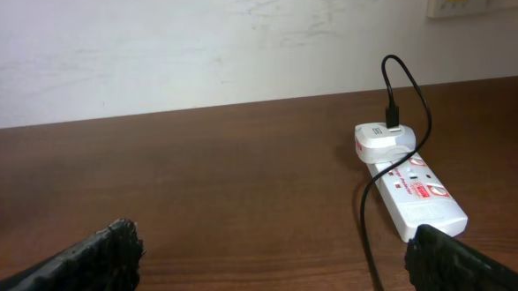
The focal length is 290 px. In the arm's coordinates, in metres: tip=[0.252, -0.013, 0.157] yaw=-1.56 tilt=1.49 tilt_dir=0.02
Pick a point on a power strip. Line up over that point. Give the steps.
Power strip: pixel (419, 202)
Spot straight below the gripper: below the image
Offset right in the image ≈ 0.130 m
Offset up in the image ≈ 0.156 m
Image right, in the arm's axes = (cos(yaw), sin(yaw)) = (cos(-1.56), sin(-1.56)) = (0.011, -1.000)
Image up, in the arm's axes = (-sin(yaw), cos(yaw)) = (1.000, 0.011)
Move = offset right × image right + offset up × image up = 0.130 × (0.011, -1.000) + 0.156 × (1.000, 0.011) = (0.157, -0.128) m
Target = tip + move = (0.252, -0.013) + (0.157, -0.128) = (0.409, -0.141) m
Length of the move = √(0.157² + (-0.128)²) = 0.203 m
Lined up before moving (within 0.02 m)? 0.203 ≥ 0.02, so no
